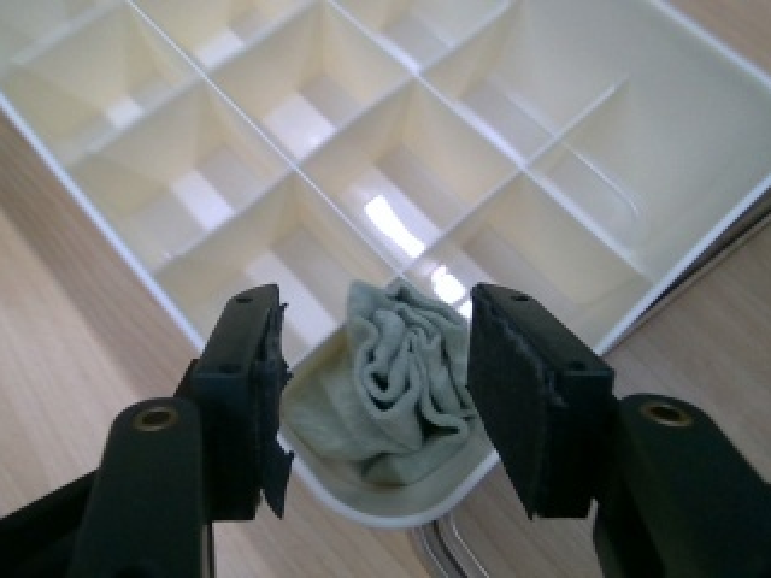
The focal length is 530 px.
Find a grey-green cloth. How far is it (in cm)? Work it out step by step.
Location: (384, 415)
Edges: (350, 461), (444, 304)
Size in the image = √((444 − 350)² + (461 − 304)²) = 183 px
Real size ≈ 5.9 cm
Distance from the camera = focal length × real size ÷ size in the image = 530 × 5.9 ÷ 183 = 17.1 cm
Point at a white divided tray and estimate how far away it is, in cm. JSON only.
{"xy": [340, 184], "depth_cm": 23.8}
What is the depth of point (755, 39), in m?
0.269
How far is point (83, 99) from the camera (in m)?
0.248
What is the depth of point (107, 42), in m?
0.233
